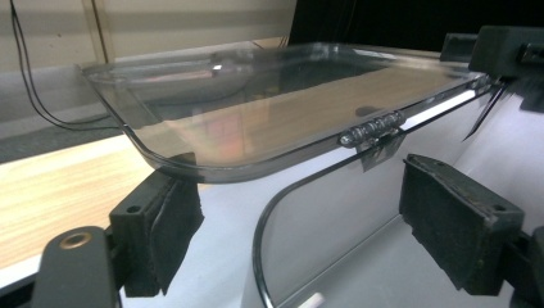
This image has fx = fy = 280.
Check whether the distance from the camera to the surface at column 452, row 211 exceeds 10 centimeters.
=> No
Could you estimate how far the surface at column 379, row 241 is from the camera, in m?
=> Approximately 0.175 meters.
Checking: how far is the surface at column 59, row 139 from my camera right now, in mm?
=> 1078 millimeters or so.
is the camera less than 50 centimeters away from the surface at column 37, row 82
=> No
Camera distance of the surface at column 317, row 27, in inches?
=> That's 48.5 inches.
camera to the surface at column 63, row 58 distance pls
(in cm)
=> Depth: 101.2 centimeters.
